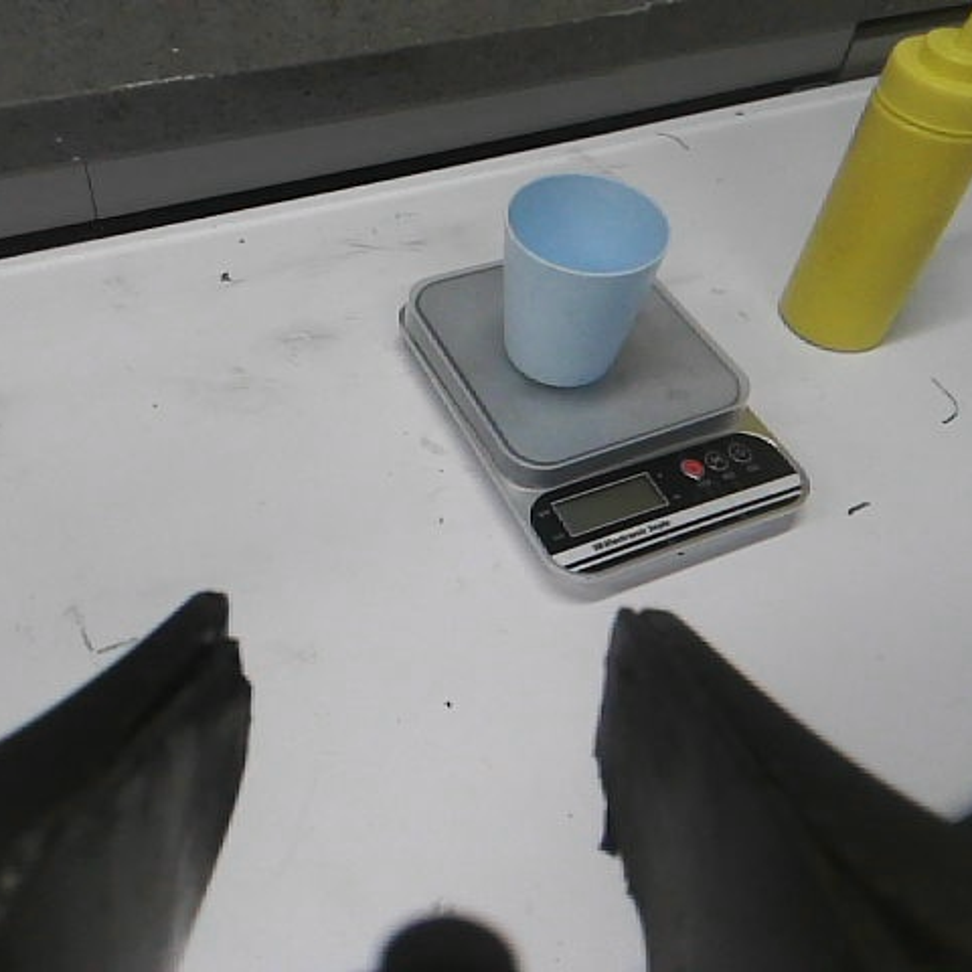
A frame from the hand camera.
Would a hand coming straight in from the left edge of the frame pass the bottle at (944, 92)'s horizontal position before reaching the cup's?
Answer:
no
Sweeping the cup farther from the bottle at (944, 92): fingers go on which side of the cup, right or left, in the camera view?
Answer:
right
